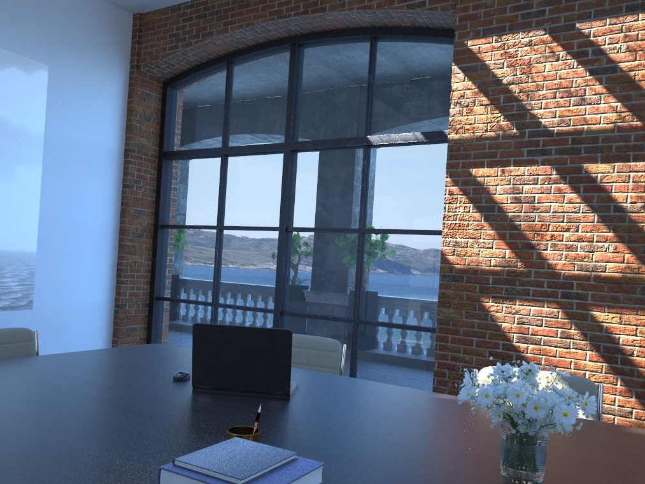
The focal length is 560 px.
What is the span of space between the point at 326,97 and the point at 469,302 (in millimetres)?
2519

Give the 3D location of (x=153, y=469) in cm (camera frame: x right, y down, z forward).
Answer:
(-42, 56, 138)

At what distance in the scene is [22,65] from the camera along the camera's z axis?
529cm

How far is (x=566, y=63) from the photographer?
395 centimetres

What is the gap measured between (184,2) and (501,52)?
136 inches

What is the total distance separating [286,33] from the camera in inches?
222

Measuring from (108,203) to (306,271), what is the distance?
7.72 ft

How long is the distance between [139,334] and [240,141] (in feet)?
8.08

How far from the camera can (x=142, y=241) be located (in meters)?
6.39

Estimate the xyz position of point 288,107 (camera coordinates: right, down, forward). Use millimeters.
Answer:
(-342, -1339, 5678)

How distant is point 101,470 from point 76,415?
1.68 feet

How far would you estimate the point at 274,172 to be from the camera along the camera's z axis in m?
5.79

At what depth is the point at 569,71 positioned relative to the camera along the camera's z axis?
3.93 meters

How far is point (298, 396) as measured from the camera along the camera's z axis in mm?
2250

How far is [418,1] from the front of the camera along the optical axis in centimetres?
460

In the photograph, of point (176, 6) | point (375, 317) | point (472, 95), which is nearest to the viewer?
point (472, 95)

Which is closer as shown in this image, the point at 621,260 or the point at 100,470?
the point at 100,470

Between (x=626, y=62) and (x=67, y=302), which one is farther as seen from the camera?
(x=67, y=302)

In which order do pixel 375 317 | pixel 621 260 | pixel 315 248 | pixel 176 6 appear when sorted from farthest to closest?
pixel 176 6 > pixel 315 248 > pixel 375 317 > pixel 621 260

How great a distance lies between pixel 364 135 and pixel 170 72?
2.59 meters

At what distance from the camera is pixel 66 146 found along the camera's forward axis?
5.68 m

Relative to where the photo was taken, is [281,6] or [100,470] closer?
[100,470]

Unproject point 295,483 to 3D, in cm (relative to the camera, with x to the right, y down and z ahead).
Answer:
(-5, 48, 111)
